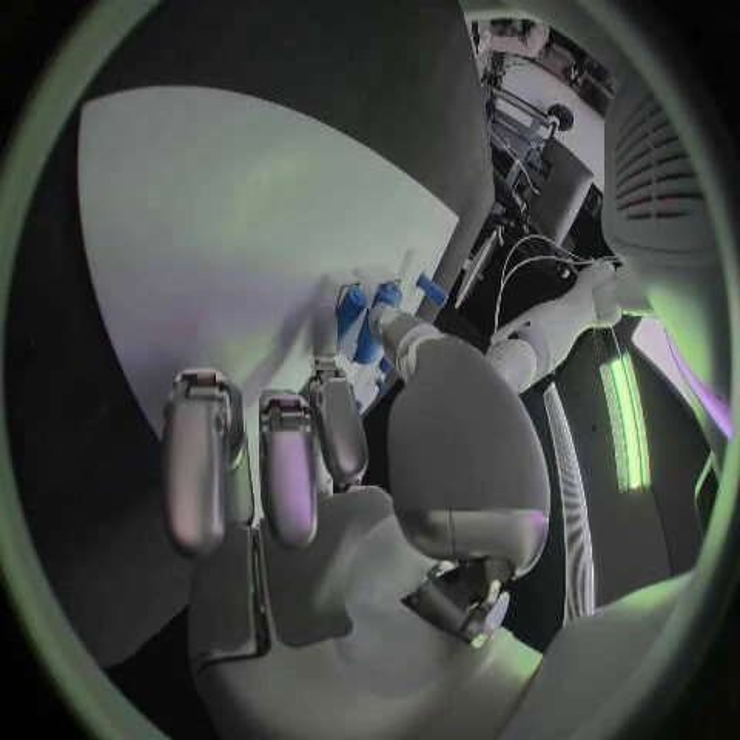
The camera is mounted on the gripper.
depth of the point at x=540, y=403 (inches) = 93.5
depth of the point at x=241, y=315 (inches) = 3.3
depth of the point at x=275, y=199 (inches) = 2.7
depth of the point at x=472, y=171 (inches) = 8.5
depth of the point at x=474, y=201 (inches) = 11.9
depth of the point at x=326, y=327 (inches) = 6.0
